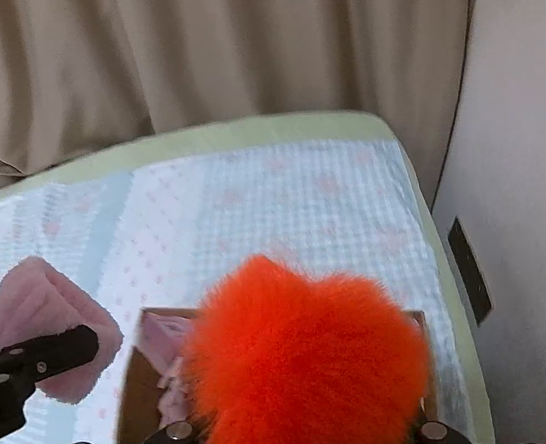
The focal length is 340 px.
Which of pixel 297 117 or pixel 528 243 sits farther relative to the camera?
pixel 297 117

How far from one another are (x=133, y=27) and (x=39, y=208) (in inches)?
18.93

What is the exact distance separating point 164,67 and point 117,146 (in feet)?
0.80

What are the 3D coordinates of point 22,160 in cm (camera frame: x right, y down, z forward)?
(-74.7, -21.6, 82.1)

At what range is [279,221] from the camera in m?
0.55

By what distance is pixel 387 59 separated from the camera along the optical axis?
2.140 ft

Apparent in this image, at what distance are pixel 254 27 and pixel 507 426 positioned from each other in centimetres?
97.1

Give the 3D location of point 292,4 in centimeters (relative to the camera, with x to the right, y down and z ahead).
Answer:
(3.0, -47.1, 63.5)

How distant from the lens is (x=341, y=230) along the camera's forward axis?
0.52 m

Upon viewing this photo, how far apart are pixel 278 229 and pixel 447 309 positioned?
277mm

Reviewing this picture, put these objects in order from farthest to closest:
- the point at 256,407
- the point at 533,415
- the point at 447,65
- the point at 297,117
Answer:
the point at 297,117 → the point at 447,65 → the point at 533,415 → the point at 256,407

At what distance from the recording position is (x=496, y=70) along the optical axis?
484 mm

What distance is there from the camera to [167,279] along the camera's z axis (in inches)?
20.12

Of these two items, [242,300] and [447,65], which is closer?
[242,300]

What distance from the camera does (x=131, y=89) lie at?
2.651 ft

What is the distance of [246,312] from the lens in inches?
3.52

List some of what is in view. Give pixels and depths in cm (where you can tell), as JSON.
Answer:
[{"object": "orange furry plush", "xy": [308, 389], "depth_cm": 7.2}, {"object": "pink plush", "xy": [48, 325]}, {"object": "beige curtain", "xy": [135, 26], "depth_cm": 64.3}]

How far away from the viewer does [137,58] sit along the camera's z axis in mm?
710
